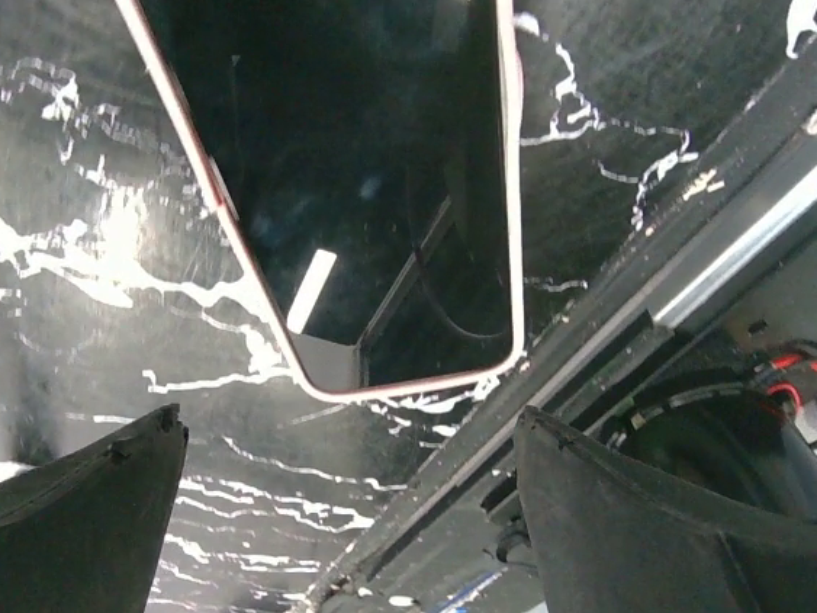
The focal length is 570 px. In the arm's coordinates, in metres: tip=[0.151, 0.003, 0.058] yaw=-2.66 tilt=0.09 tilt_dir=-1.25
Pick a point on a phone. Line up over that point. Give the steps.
Phone: at (354, 157)
Spot straight below the gripper: (347, 321)
Error right in the picture ≈ 0.002 m
Error up in the picture ≈ 0.054 m
Picture right, in the arm's axes = (cos(yaw), sin(yaw)) = (cos(-2.66), sin(-2.66)) = (-0.886, -0.463)
Picture up, in the arm's axes = (-sin(yaw), cos(yaw)) = (0.463, -0.886)
Move = error right * picture right + error up * picture up = 0.002 * (-0.886, -0.463) + 0.054 * (0.463, -0.886) = (0.023, -0.049) m
New position = tip + move = (0.151, 0.003) + (0.023, -0.049) = (0.174, -0.046) m
Distance to move = sqrt(0.023^2 + (-0.049)^2) = 0.054 m
Lined up before the move (within 0.02 m)? 0.054 >= 0.02, so no
